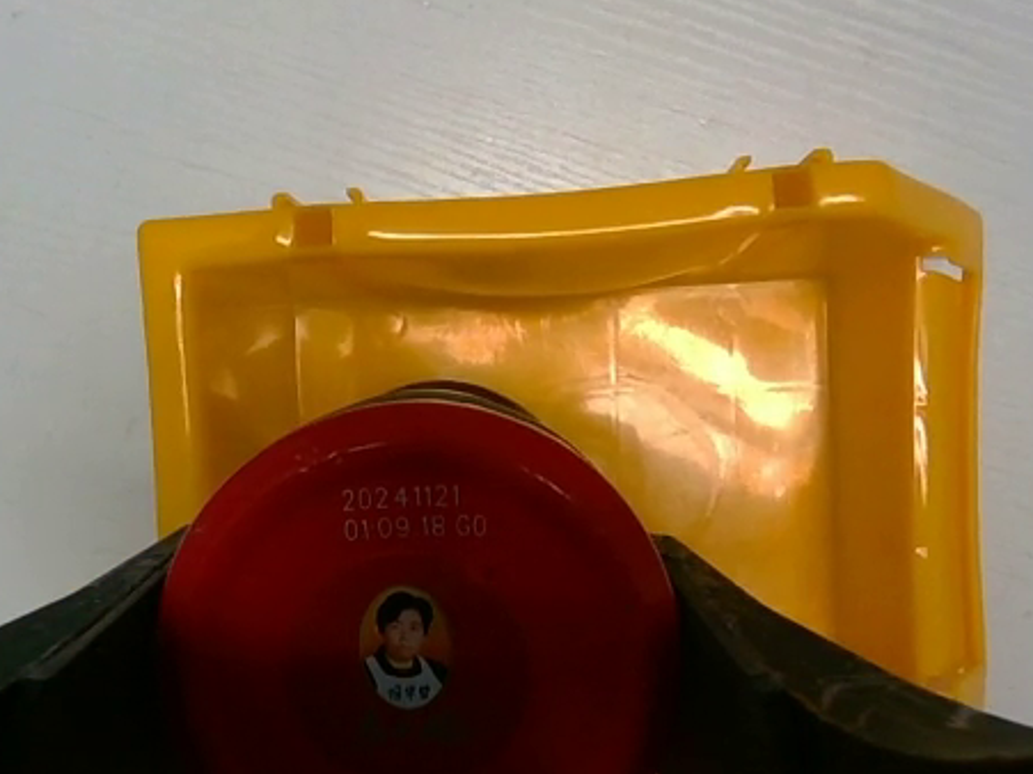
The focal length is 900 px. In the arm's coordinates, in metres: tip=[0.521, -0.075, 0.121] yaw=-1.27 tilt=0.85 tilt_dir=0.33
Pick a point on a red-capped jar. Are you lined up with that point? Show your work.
Red-capped jar: at (420, 617)
Going straight down, the gripper lands at: (429, 549)
Error right in the image ≈ 0.002 m
Error up in the image ≈ -0.002 m
Image right, in the arm's axes = (cos(yaw), sin(yaw)) = (cos(-1.27), sin(-1.27)) = (0.296, -0.955)
Image up, in the arm's axes = (-sin(yaw), cos(yaw)) = (0.955, 0.296)
Move = error right · image right + error up · image up = 0.002 · (0.296, -0.955) + (-0.002) · (0.955, 0.296) = (-0.001, -0.003) m
Goal = tip + move = (0.521, -0.075) + (-0.001, -0.003) = (0.520, -0.078) m
Length of the move = √((-0.001)² + (-0.003)²) = 0.003 m
Lined up (within 0.02 m)? 0.003 < 0.02, so yes
